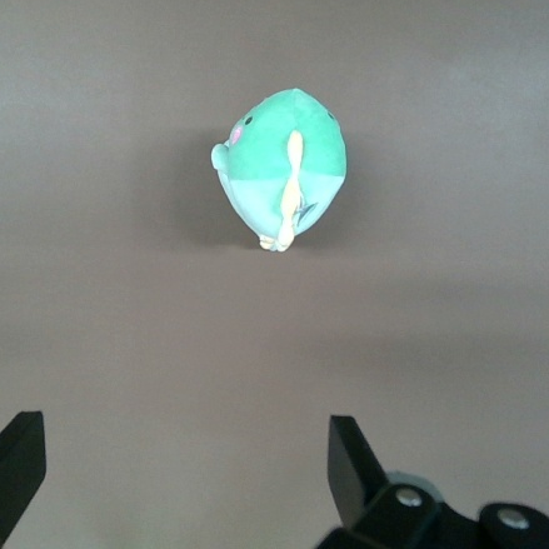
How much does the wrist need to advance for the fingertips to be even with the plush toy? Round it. 9 inches
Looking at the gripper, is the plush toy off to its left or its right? Right
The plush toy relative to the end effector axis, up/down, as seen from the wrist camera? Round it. 4 inches up
